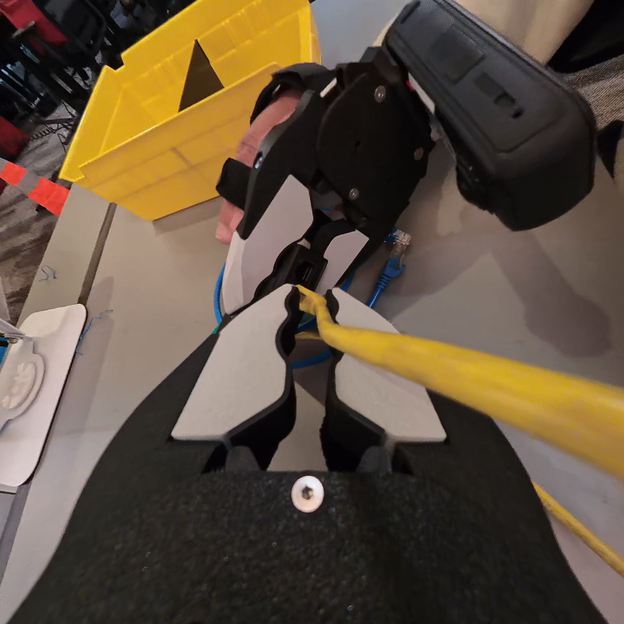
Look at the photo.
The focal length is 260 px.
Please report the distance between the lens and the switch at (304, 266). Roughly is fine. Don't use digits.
one hundred fifty-seven millimetres
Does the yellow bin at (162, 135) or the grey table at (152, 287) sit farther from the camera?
the grey table
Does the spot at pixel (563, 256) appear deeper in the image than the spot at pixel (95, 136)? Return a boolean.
false
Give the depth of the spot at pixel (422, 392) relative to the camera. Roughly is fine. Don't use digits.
seventy-four millimetres
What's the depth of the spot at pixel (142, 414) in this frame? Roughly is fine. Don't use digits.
sixty-seven millimetres
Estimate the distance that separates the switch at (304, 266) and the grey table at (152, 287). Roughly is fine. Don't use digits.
two hundred sixty-nine millimetres
